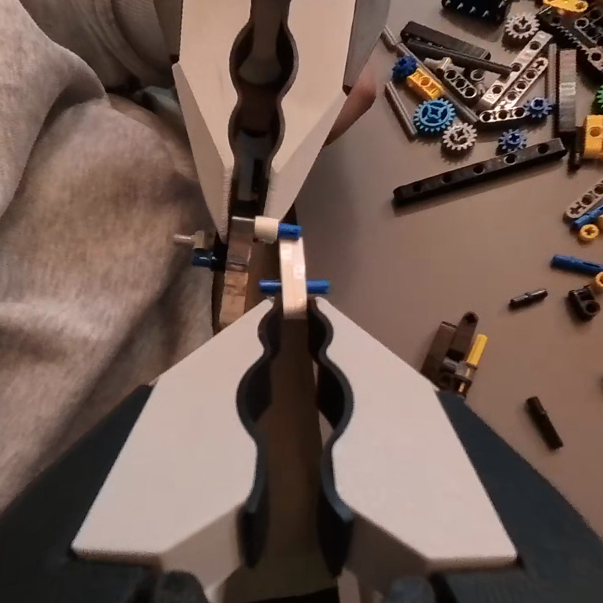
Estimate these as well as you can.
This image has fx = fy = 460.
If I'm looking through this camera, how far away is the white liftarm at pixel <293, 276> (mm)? 155 mm
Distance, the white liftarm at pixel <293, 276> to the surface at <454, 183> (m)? 0.134 m
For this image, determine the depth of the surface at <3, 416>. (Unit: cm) 19.1 cm
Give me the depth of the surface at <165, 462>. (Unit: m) 0.075 m
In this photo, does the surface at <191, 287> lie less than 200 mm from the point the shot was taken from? no
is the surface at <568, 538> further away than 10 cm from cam no
